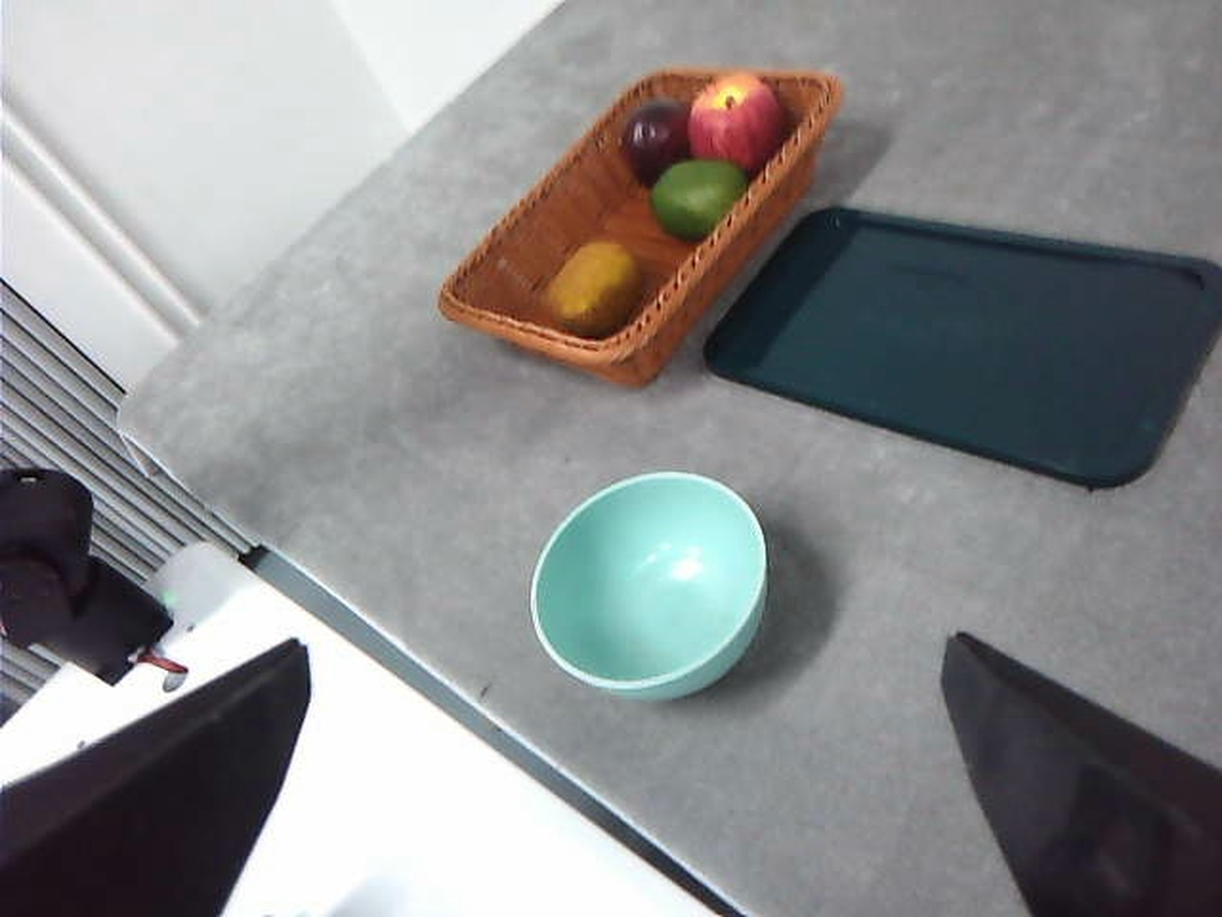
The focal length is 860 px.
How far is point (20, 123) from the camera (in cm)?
121.3
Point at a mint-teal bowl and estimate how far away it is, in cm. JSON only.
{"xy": [652, 577], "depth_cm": 46.7}
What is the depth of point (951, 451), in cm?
46.6
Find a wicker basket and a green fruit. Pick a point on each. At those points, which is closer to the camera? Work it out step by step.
Wicker basket: at (592, 199), depth ≈ 68.3 cm
Green fruit: at (694, 191), depth ≈ 59.7 cm
Comparison: 59.7 < 68.3
Closer: green fruit
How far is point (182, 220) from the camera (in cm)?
141.1
